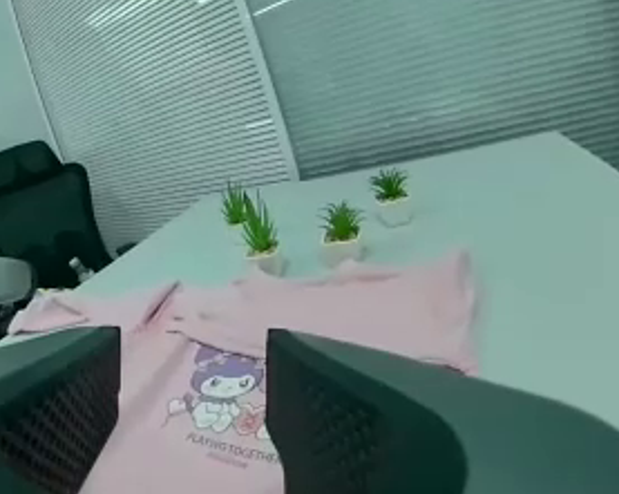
From the look of it, the surface at (258, 133) is 0.99 m from the camera.
Along the camera's viewing axis, the surface at (90, 173) is 1.25 m out.
The surface at (110, 369) lies at roughly 0.09 m from the camera.
The surface at (387, 133) sits 0.92 m from the camera.
The estimated distance from the surface at (387, 133) to the surface at (258, 133) is 0.38 m.
The surface at (278, 39) lies at roughly 0.84 m from the camera.
The depth of the surface at (287, 244) is 0.62 m.
In camera coordinates, the surface at (39, 52) has a depth of 0.99 m.
